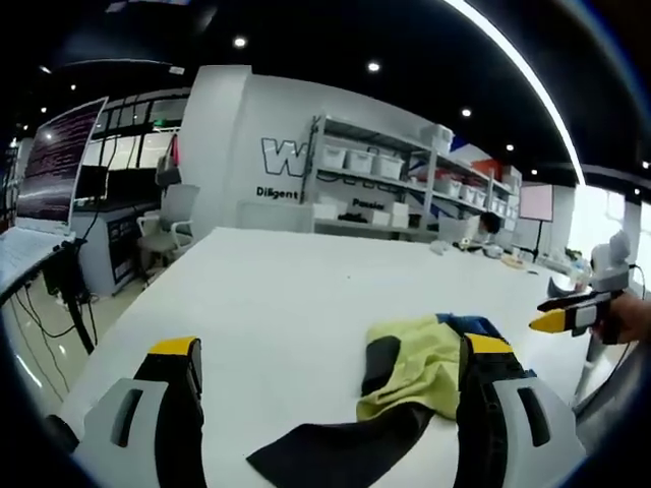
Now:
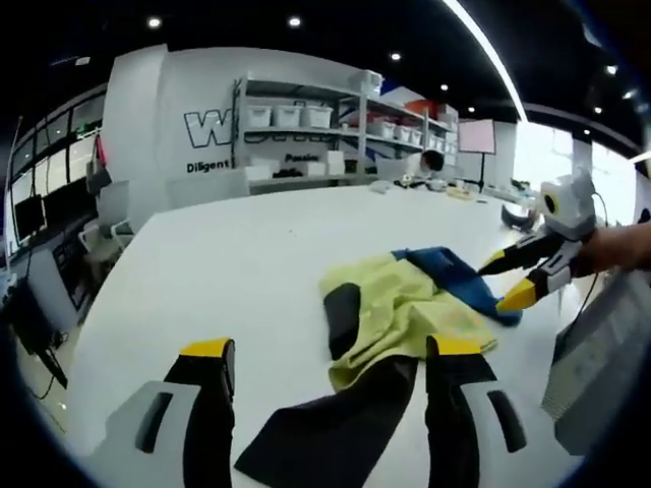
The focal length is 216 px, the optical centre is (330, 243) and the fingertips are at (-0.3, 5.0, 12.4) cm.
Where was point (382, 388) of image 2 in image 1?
[397, 426]
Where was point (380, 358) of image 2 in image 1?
[402, 402]
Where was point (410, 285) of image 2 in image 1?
[445, 346]
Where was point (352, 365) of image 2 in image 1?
[379, 402]
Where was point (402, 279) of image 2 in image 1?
[439, 340]
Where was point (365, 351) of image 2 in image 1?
[392, 393]
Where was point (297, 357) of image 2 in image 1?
[332, 387]
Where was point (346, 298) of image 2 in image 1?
[387, 348]
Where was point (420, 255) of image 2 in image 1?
[460, 321]
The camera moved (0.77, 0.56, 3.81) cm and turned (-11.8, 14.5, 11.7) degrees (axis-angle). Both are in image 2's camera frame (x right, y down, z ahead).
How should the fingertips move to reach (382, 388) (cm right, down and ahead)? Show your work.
Same point in image 1: (397, 426)
Lens distortion: too large to triangulate
Depth ≈ 14.2 cm
Right of the camera ≈ 4.3 cm
Down from the camera ≈ 11.8 cm
From the fingertips = (right, down, depth) − fingertips = (4.3, 11.8, 14.2) − (-0.3, 5.0, 12.4) = (4.6, 6.8, 1.8) cm
Between the fingers? no
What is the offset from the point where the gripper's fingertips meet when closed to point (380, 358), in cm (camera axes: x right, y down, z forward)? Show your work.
Same point in image 1: (402, 402)
Lens distortion: too large to triangulate
Depth ≈ 15.5 cm
Right of the camera ≈ 4.1 cm
Down from the camera ≈ 9.4 cm
From the fingertips = (right, down, depth) − fingertips = (4.1, 9.4, 15.5) − (-0.3, 5.0, 12.4) = (4.4, 4.4, 3.1) cm
Between the fingers? no
